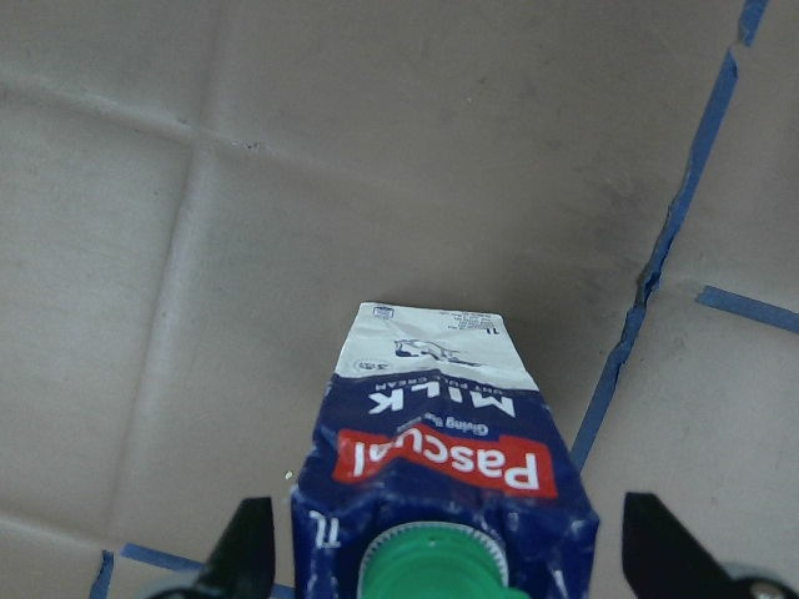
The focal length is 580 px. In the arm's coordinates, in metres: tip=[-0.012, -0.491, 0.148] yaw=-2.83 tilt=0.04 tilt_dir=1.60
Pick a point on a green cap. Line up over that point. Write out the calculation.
Green cap: at (431, 562)
Where the gripper would land: (427, 365)
Gap right in the picture ≈ -0.005 m
Gap up in the picture ≈ 0.010 m, ignoring height (the point only appears below the landing spot because of the viewpoint)
Picture right, in the arm's axes = (cos(yaw), sin(yaw)) = (cos(-2.83), sin(-2.83)) = (-0.952, -0.307)
Picture up, in the arm's axes = (-sin(yaw), cos(yaw)) = (0.307, -0.952)
Move = gap right * picture right + gap up * picture up = -0.005 * (-0.952, -0.307) + 0.010 * (0.307, -0.952) = (0.008, -0.008) m
Target = tip + move = (-0.012, -0.491) + (0.008, -0.008) = (-0.004, -0.499) m
Distance to move = sqrt(0.008^2 + (-0.008)^2) = 0.011 m
Lined up to begin with (within 0.02 m)? 0.011 < 0.02, so yes
